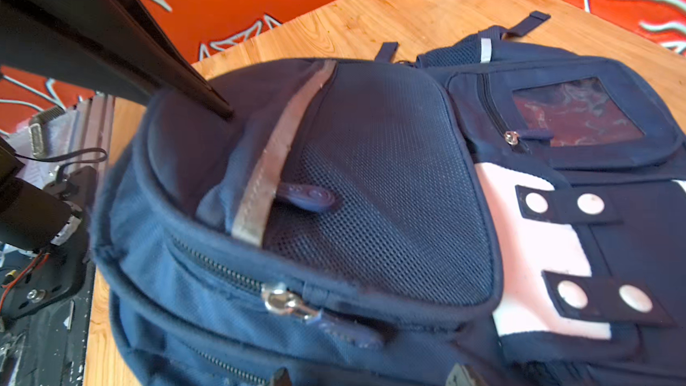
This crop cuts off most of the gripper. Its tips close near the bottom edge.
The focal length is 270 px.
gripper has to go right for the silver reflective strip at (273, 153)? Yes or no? no
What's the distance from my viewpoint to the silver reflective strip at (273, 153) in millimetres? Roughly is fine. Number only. 126
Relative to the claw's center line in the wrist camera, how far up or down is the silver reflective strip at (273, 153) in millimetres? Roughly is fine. 58 up
